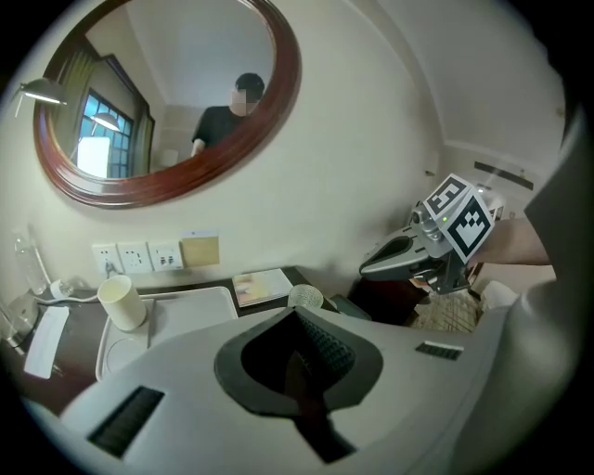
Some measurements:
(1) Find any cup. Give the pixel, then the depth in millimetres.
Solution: <303, 297>, 333 mm
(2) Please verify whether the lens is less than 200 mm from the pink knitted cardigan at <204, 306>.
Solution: This photo doesn't show any pink knitted cardigan.
